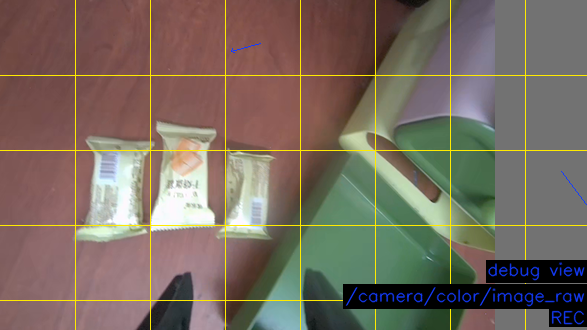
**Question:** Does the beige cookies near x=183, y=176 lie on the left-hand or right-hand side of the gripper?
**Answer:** left

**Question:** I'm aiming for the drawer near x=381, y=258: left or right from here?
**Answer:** right

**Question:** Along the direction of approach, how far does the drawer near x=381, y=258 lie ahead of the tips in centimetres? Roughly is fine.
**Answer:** 13

